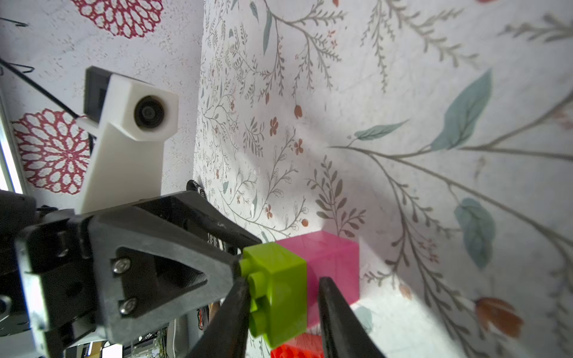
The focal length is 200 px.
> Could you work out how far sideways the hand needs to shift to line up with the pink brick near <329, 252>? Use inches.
Right: 0.9 in.
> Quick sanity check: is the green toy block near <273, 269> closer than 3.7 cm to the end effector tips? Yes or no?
Yes.
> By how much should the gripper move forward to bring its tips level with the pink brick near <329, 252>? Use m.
0.012 m.
